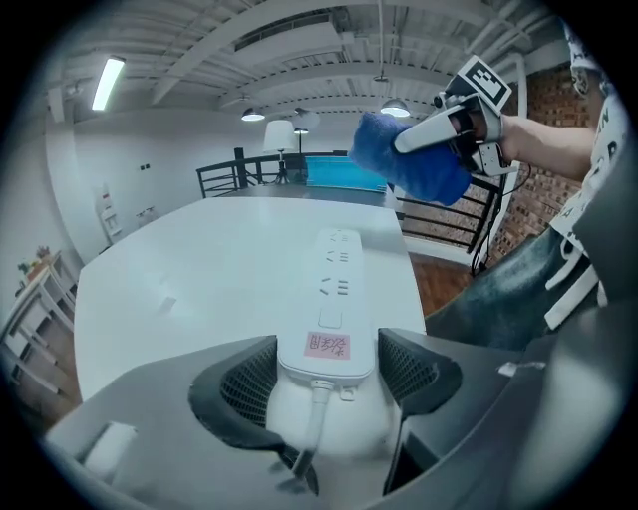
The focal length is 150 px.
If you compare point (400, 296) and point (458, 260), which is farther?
point (458, 260)

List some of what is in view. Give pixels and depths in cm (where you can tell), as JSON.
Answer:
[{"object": "white cable", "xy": [317, 403]}, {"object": "white power strip", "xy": [334, 284]}, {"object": "pink label", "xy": [329, 346], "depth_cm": 8.1}]

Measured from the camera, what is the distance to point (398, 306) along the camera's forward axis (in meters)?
0.135

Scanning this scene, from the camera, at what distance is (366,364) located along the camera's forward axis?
0.069 m

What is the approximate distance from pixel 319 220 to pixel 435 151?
239mm

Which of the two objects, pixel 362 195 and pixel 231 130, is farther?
pixel 231 130

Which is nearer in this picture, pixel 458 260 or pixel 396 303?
pixel 396 303

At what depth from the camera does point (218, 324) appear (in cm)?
11.6

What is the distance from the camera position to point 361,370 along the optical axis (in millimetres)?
66

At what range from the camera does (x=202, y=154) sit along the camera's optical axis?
259.6 cm

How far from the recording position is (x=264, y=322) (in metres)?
0.121

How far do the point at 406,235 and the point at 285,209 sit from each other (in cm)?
172.7

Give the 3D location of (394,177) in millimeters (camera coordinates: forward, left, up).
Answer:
(167, -90, 99)

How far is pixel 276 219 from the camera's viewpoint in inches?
12.81

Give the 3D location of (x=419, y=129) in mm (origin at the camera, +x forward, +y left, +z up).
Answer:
(121, -108, 142)

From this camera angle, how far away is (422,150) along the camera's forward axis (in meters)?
0.133

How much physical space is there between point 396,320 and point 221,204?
610mm

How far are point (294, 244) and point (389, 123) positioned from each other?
210 millimetres
